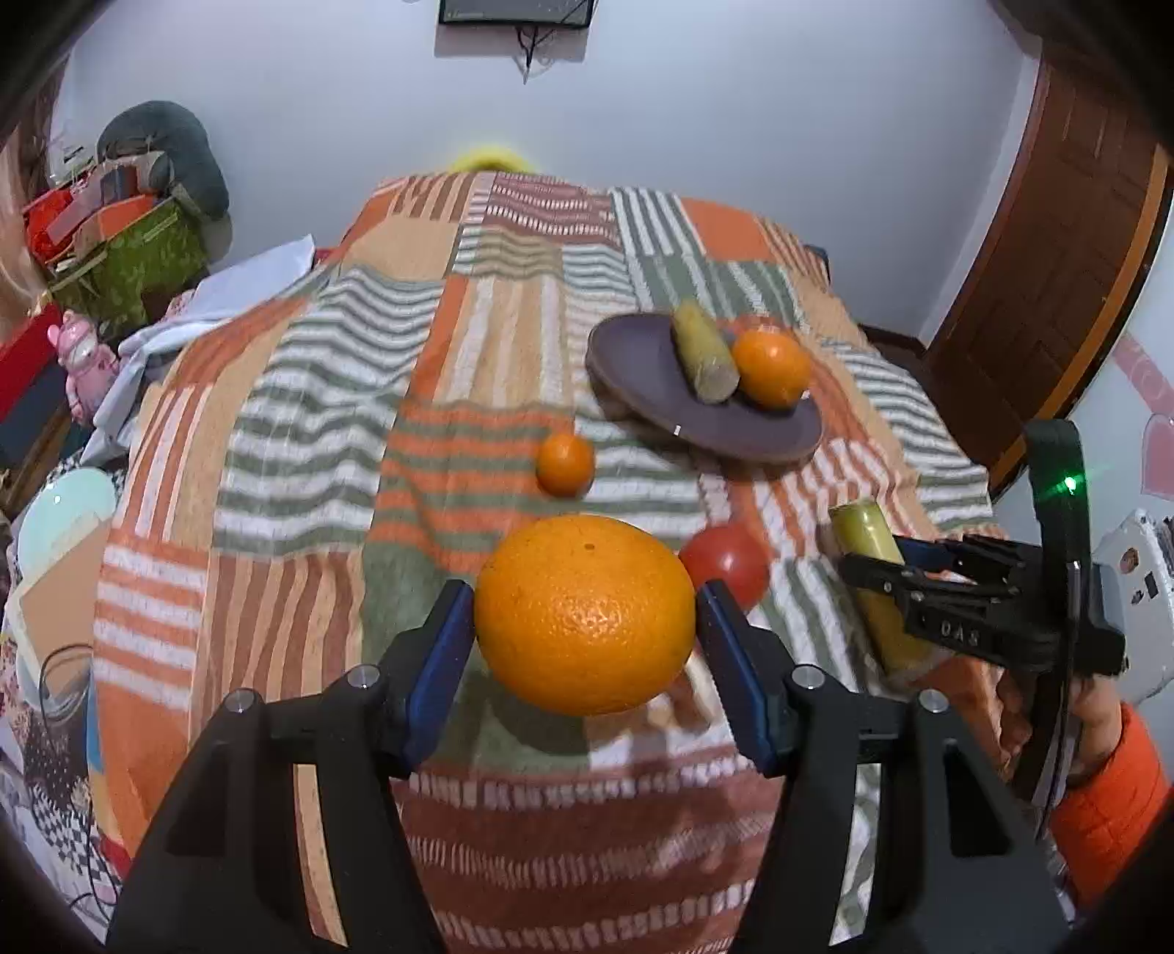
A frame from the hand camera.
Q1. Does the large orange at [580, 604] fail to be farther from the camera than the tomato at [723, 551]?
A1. yes

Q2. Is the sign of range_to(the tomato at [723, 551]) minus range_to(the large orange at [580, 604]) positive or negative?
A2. positive

